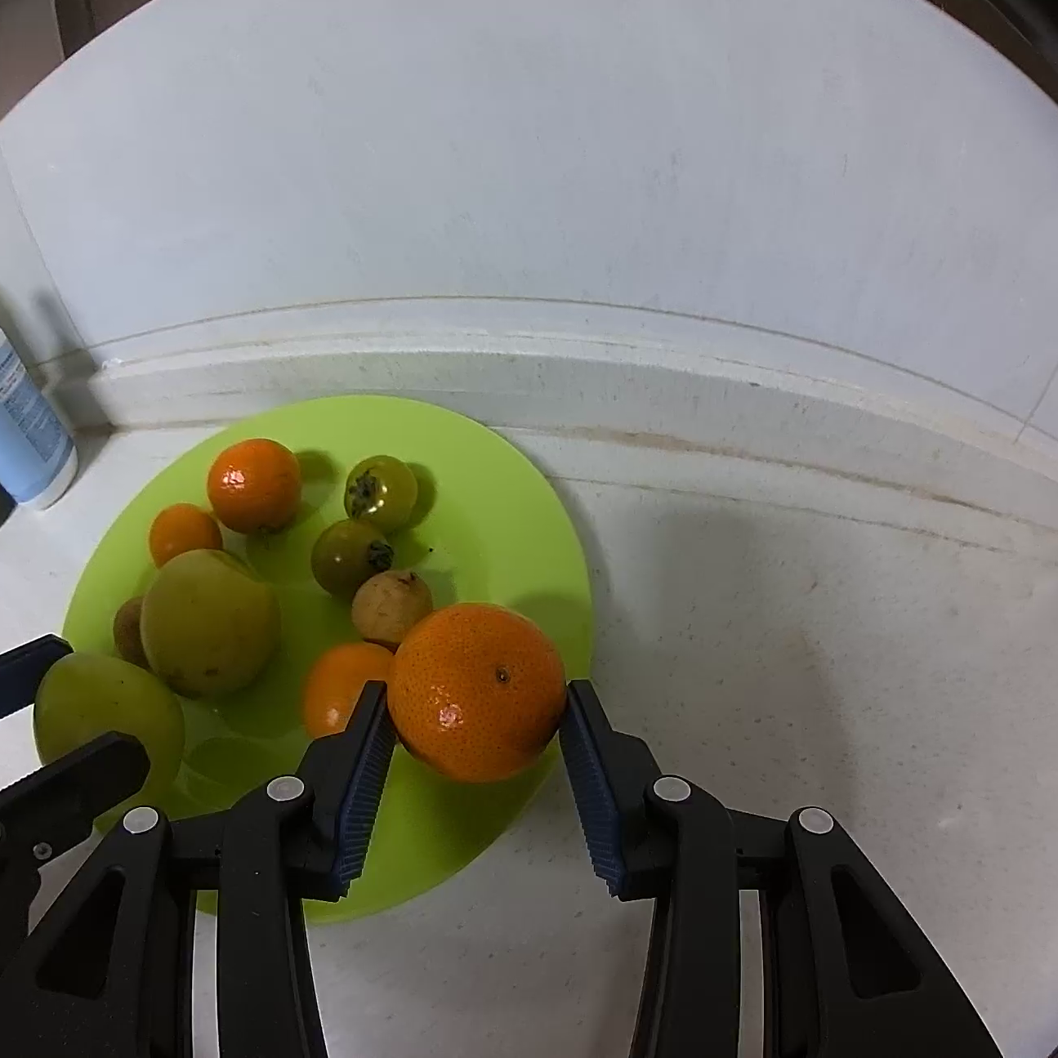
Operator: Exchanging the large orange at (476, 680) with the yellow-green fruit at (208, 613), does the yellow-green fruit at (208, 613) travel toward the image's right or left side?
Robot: right
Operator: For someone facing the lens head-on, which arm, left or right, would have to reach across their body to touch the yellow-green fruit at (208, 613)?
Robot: left
